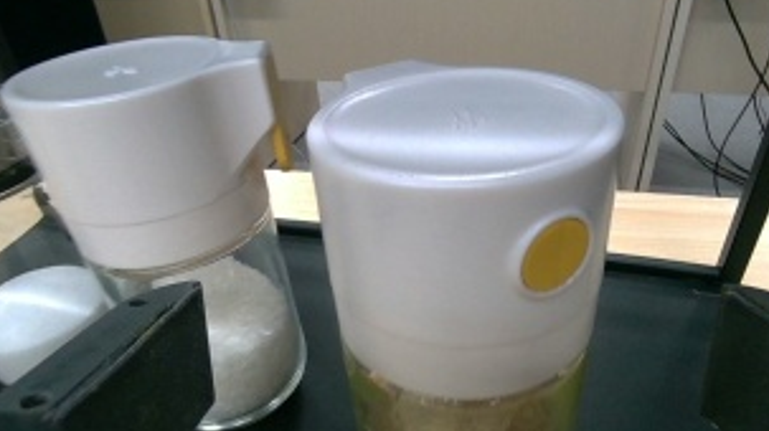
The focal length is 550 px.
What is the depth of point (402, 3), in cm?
142.0
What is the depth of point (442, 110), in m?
0.109
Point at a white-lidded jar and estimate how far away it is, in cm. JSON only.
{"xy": [463, 153], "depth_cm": 9.2}
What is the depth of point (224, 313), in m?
0.173
